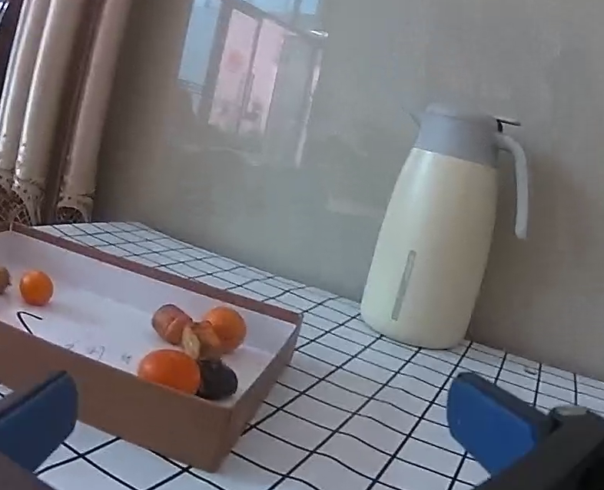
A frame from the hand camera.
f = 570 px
Estimate the true distance between the spot at (123, 166) and the spot at (171, 345). Measure in inches. Reply in plain English.
About 22.5 in apart.
Give me the depth of the spot at (123, 166). Measure in inches. Reply in plain English.
I'd estimate 38.1 in.
If you measured straight from the spot at (194, 196) to the spot at (302, 302) with a ruler, what would you get? Measure in inches. Reply in plain English.
Roughly 11.8 in.
Estimate the real-world distance between the spot at (240, 427) and the spot at (12, 462). Measure in inches. Reply in plain English.
Straight line: 11.9 in.
